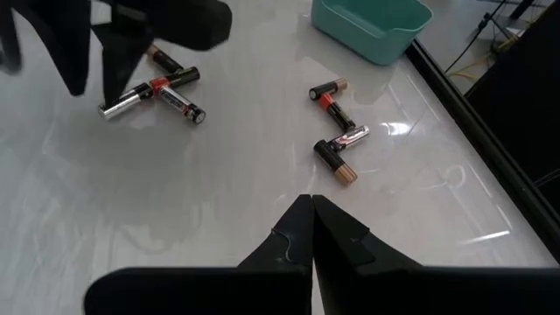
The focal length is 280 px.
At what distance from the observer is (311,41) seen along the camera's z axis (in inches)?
15.31

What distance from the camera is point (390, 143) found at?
1.004 feet

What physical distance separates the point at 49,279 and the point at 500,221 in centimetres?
37.0

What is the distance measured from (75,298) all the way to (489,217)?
34.4cm

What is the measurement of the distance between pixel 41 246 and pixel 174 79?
6.81 inches

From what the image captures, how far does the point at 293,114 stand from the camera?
300 millimetres

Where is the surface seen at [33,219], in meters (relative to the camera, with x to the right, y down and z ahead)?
(-0.170, 0.041, 0.192)

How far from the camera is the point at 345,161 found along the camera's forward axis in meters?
0.277

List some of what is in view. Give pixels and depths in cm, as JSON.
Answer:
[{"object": "batteries", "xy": [163, 92], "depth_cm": 26.7}]

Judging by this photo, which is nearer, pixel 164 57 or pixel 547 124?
pixel 164 57

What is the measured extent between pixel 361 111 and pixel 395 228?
0.460ft

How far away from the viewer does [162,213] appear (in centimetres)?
21.2

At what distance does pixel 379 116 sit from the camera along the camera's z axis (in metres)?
0.327

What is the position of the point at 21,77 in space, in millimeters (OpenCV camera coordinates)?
(-238, -75, 257)

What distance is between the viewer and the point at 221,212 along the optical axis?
0.222 m

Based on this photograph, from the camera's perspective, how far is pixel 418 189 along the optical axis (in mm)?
277

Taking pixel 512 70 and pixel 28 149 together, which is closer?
pixel 28 149

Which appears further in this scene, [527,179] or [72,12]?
[527,179]
